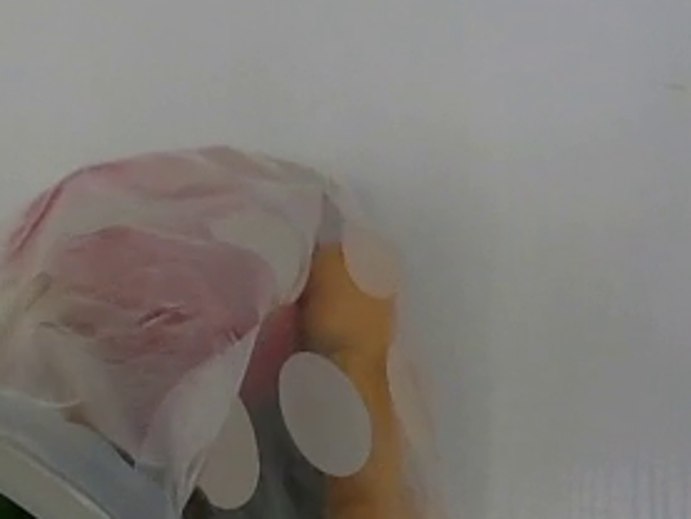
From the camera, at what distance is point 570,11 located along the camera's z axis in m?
0.368

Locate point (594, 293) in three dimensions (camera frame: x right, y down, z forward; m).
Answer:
(0.080, 0.012, 0.338)

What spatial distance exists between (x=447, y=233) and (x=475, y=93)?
52 millimetres

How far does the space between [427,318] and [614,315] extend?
60 millimetres

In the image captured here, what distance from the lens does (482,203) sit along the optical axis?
0.350m

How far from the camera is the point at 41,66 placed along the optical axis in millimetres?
380

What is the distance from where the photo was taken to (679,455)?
322mm

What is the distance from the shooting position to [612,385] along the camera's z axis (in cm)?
32.9

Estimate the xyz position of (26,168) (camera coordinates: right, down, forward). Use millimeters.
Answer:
(-123, -35, 368)

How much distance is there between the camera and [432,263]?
0.345 metres

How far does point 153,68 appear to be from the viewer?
1.231ft

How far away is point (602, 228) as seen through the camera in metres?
0.345

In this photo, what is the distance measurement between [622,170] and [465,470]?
11.4cm

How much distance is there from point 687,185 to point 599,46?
0.189ft
